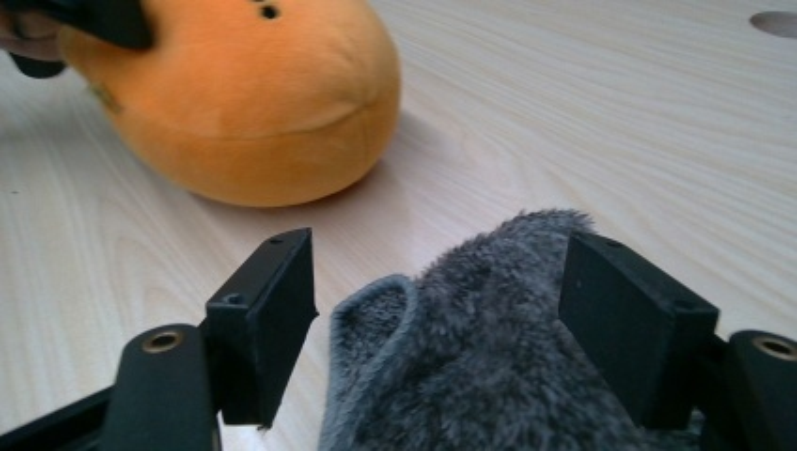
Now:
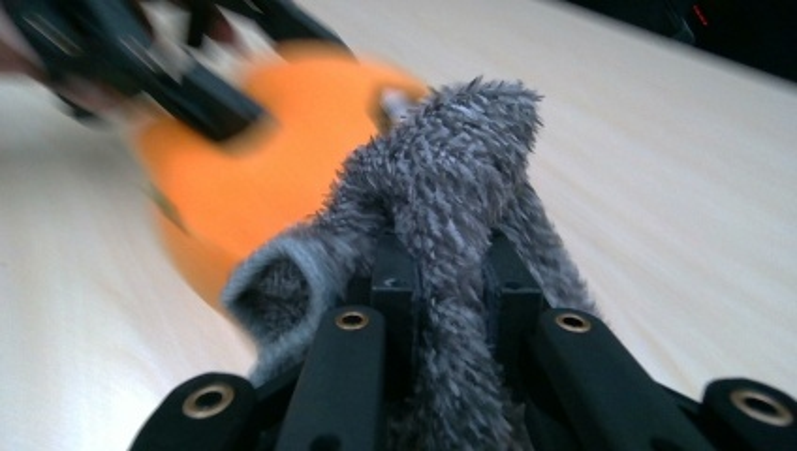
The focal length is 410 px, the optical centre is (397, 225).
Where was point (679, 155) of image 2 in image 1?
[608, 47]
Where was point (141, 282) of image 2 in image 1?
[139, 194]
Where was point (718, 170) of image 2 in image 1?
[643, 54]
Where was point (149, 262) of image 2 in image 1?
[144, 180]
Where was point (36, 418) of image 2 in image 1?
[69, 285]
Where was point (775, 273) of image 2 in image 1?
[679, 125]
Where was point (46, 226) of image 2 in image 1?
[59, 167]
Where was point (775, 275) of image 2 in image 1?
[679, 126]
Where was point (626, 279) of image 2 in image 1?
[545, 144]
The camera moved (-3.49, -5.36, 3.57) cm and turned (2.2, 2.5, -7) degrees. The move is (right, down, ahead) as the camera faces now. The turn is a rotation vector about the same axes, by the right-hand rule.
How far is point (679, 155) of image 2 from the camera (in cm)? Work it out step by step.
Match in image 1: (608, 47)
Lens distortion: small
With the camera's turn undone = (608, 47) rotated by (-2.2, -2.5, 7) degrees = (601, 94)
Parallax in x = 601 - 679 = -78 px
Pixels from centre = 601 - 397 = 204 px
Depth = (focal length * move right - pixels from centre * move ahead) / parallax = (410 * (-3.49) - 204 * 3.57) / (-78) = (-1430.9 - 728.28) / (-78) = -2159.18 / (-78) = 27.7 cm
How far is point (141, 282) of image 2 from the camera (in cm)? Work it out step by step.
Match in image 1: (139, 194)
Lens distortion: small
With the camera's turn undone = (139, 194) rotated by (-2.2, -2.5, 7) degrees = (119, 176)
Parallax in y = 176 - 282 = -106 px
Pixels from centre = 176 - 225 = -49 px
Depth = (focal length * move down - pixels from centre * move ahead) / parallax = (410 * (-5.36) - (-49) * 3.57) / (-106) = (-2197.6 - (-174.93)) / (-106) = -2022.67 / (-106) = 19.1 cm
